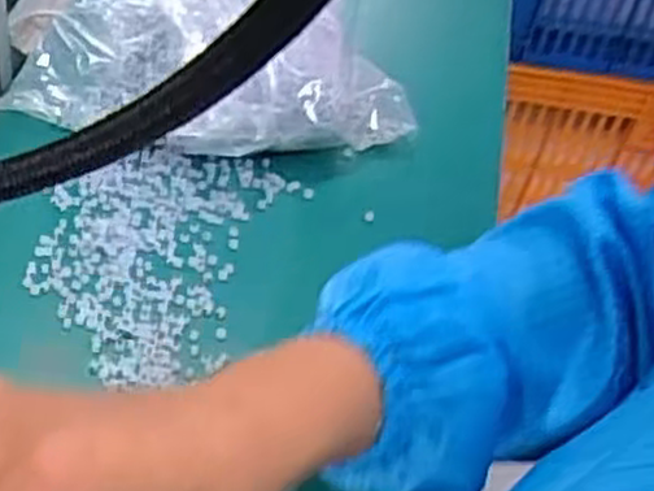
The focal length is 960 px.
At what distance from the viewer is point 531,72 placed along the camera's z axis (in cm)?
133.4

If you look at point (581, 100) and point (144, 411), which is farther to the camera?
point (581, 100)

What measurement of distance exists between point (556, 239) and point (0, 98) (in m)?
0.333

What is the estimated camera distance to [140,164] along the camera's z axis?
0.549 metres

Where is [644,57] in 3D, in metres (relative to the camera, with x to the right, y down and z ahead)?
(0.380, -0.230, 1.319)

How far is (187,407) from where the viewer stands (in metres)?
0.327

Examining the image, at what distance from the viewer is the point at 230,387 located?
0.335 m

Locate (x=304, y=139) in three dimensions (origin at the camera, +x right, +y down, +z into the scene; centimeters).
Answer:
(-1.6, -6.0, 56.8)

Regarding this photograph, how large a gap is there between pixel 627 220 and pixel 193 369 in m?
0.195

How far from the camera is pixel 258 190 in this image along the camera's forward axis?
0.556m

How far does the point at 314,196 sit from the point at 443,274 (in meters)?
0.201

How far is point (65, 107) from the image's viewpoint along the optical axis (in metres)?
0.568

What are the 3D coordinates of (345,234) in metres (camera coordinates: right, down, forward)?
(0.008, -0.006, 0.545)

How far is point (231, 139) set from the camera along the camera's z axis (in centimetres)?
54.6

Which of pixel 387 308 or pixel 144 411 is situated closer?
pixel 144 411

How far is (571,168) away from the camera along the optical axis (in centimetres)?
143.1

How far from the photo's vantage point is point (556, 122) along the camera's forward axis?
139.3cm

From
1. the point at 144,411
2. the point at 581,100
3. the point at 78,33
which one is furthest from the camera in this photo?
the point at 581,100

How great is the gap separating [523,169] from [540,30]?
0.692 ft

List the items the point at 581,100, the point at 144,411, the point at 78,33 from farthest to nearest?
the point at 581,100, the point at 78,33, the point at 144,411

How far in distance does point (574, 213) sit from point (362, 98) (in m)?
0.206

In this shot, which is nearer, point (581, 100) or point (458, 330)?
point (458, 330)

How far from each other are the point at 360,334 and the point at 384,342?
1.1cm
